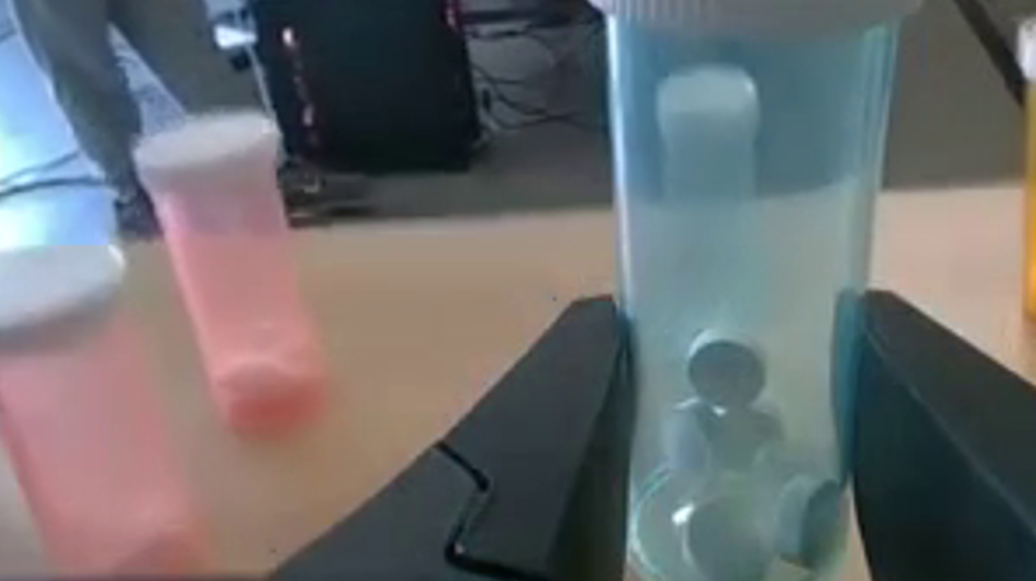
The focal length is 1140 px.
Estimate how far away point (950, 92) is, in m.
3.118
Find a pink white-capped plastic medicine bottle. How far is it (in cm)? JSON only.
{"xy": [211, 159], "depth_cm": 21.4}
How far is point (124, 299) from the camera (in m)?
0.172
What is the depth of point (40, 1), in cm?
225.7
